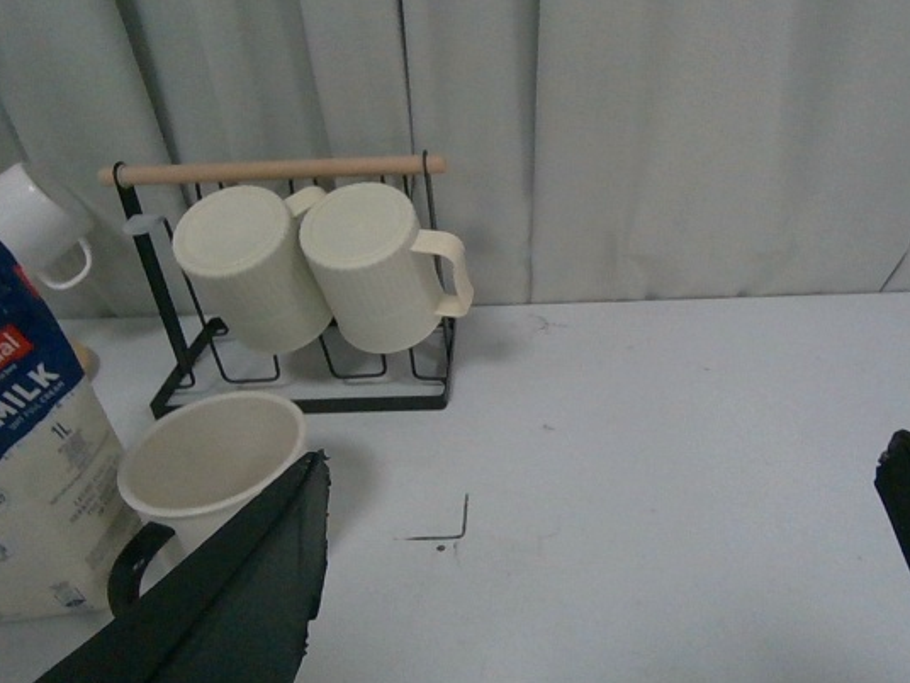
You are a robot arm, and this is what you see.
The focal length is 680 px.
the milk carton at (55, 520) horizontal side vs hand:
left
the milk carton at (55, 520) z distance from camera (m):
0.323
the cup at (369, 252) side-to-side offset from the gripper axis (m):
0.102 to the left
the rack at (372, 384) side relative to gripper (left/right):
left
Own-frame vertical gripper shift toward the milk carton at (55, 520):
down
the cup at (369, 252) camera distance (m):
0.412
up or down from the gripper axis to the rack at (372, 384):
down
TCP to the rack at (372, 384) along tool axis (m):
0.348
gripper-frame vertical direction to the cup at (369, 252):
down
